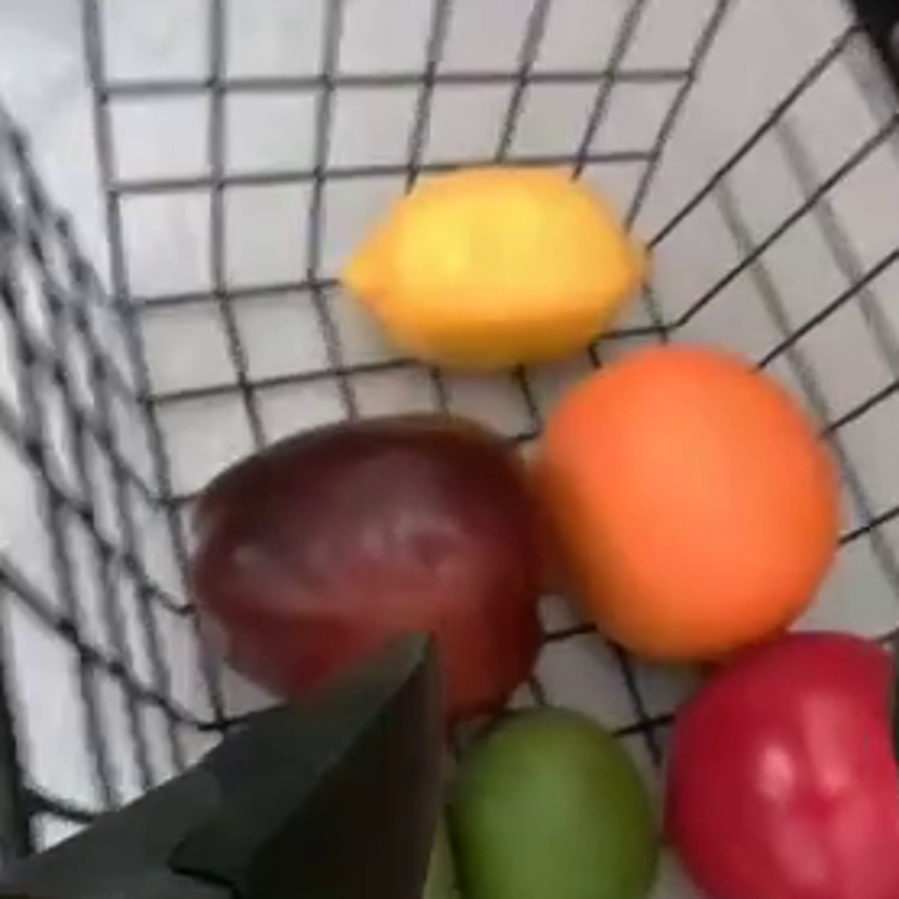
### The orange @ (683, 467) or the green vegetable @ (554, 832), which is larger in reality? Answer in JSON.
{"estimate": "orange"}

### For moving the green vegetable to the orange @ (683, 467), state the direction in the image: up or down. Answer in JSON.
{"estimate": "up"}

